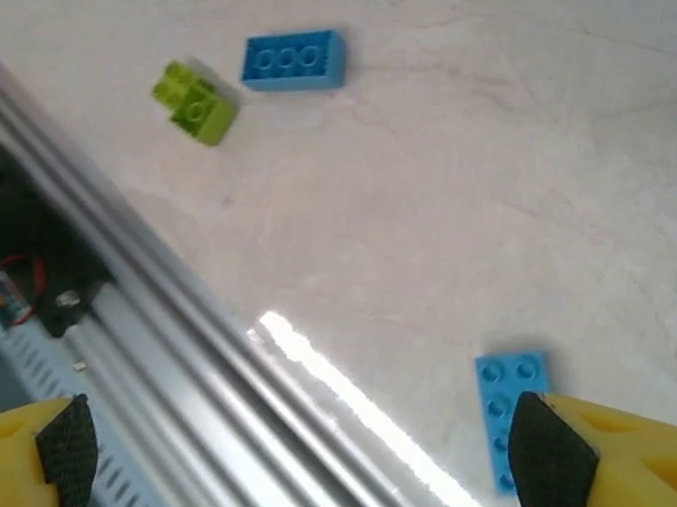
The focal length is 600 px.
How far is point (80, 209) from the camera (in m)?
0.472
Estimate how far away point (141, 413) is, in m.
0.405
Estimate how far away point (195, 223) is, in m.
0.413
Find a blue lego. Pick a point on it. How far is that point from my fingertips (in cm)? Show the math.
Where the fingertips would meet: at (301, 428), depth ≈ 9.3 cm
Blue lego: at (287, 63), depth ≈ 38.3 cm
Forward = object depth - fingertip depth = 38.3 - 9.3 = 29.0 cm
Right of the fingertips ≈ -0.4 cm
Down from the fingertips ≈ -12.5 cm
Distance = √(forward² + right² + down²) = √(29.0² + (-0.4)² + (-12.5)²) = 31.6 cm
